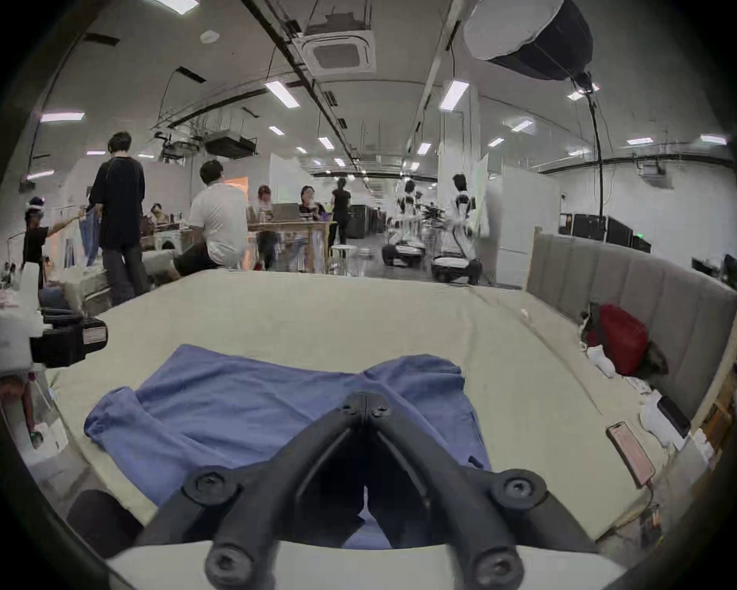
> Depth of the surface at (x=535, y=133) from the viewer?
approx. 468 cm
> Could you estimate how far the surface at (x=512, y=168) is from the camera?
approx. 234 cm
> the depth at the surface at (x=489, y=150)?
approx. 594 cm
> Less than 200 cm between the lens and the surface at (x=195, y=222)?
yes
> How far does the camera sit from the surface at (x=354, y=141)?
approx. 711 cm
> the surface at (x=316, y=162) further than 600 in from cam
no
